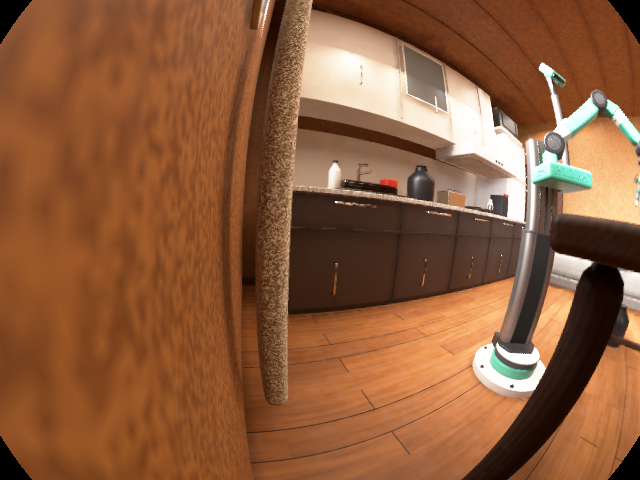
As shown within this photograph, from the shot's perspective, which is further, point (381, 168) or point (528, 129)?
point (528, 129)

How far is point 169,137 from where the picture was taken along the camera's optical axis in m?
0.112

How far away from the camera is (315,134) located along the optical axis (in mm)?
2095

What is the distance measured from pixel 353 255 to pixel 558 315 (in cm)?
221.8

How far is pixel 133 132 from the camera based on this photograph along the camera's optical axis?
0.221 ft

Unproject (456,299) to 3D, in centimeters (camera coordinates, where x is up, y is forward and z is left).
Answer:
(-58.6, 189.3, -134.4)

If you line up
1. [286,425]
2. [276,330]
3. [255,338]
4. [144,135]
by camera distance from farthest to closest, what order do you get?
[255,338] > [286,425] > [276,330] > [144,135]

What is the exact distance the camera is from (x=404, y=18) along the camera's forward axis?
4.862 feet

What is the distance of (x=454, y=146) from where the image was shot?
6.732 feet

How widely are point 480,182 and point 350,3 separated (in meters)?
3.074

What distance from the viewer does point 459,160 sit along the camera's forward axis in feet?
7.025

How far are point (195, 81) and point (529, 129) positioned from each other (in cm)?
559.6

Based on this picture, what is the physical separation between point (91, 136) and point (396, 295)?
1988 millimetres

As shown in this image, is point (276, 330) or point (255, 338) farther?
point (255, 338)

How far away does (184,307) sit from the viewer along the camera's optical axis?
16.3cm

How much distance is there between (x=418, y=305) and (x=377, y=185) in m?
1.080

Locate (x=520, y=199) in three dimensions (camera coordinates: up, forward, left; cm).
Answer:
(65.4, 259.6, -324.0)

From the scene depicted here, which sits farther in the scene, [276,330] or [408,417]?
[408,417]

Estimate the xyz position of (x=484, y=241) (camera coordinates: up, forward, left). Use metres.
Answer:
(-0.018, 2.165, -1.930)

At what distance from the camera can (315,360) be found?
3.423 feet

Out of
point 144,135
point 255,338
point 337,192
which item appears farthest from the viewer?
point 337,192

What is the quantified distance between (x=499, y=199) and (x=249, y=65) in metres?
3.217

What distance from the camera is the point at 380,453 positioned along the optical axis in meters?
0.489
